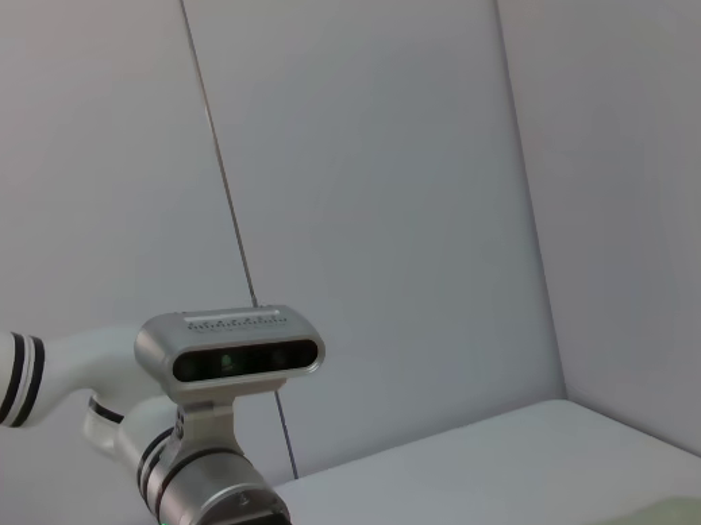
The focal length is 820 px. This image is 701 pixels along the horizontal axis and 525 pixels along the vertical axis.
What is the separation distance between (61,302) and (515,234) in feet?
1.654

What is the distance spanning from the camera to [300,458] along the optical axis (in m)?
0.922

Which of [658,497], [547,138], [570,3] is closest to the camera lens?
[658,497]

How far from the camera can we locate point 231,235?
2.863ft

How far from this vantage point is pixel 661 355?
0.773m

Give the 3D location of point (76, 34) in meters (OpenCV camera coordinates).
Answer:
(-0.264, -0.220, 0.812)

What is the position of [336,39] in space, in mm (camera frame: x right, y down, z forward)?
(-14, -237, 877)

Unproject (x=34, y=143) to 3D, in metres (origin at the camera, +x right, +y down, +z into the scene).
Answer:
(-0.305, -0.115, 0.813)

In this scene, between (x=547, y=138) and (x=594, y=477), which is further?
(x=547, y=138)

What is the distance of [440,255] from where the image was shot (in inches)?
36.89

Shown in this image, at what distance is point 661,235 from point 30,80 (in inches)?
23.93

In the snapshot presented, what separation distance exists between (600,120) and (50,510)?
675 mm

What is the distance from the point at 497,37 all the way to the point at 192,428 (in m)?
0.640

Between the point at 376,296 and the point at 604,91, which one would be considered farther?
the point at 376,296

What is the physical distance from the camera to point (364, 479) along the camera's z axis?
33.99 inches

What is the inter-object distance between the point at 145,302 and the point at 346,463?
290 mm

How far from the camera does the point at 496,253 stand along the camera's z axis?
3.132ft

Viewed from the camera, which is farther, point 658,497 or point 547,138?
point 547,138

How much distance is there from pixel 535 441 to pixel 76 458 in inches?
18.88

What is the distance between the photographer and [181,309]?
86.9 centimetres

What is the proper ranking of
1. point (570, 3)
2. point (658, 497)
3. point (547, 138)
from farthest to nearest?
point (547, 138), point (570, 3), point (658, 497)

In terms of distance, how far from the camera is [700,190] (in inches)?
26.00

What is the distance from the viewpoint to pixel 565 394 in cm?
99.6
